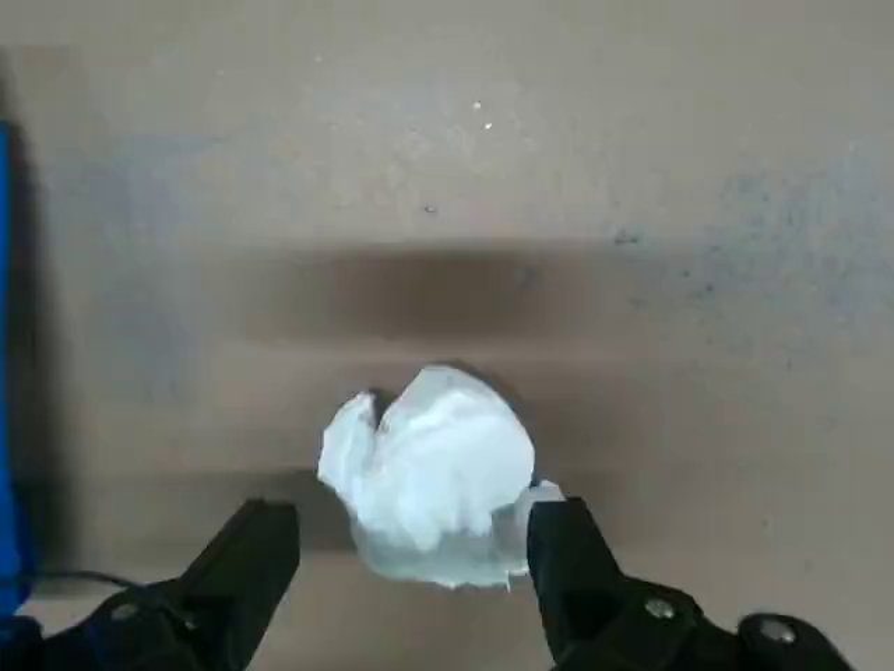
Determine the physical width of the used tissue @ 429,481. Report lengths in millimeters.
61 millimeters
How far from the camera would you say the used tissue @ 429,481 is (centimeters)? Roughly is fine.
16 centimeters
